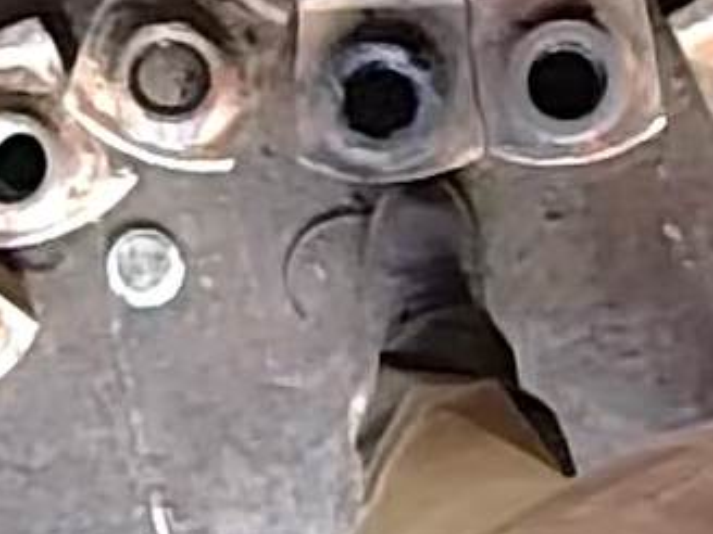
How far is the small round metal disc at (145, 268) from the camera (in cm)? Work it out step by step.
Edge pixels: (145, 225), (145, 310)
Actual span ≈ 8.2 cm
Span in the image = 310 - 225 = 85 px
Focal length ≈ 1610 px
Distance from the camera = focal length · actual span / span in the image = 1610 · 8.2 / 85 = 155.3 cm
